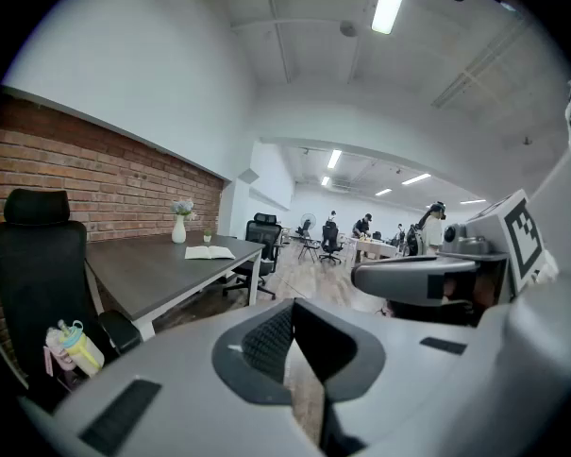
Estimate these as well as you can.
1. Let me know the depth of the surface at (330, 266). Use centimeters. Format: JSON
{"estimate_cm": 350.1}
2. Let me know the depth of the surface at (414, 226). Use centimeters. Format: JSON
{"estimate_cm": 142.9}
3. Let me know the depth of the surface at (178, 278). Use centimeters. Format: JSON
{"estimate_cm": 48.8}
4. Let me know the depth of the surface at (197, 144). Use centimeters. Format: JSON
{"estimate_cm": 109.1}
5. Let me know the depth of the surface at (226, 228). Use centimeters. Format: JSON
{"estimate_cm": 185.9}
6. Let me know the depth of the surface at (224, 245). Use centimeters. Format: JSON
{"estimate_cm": 110.3}
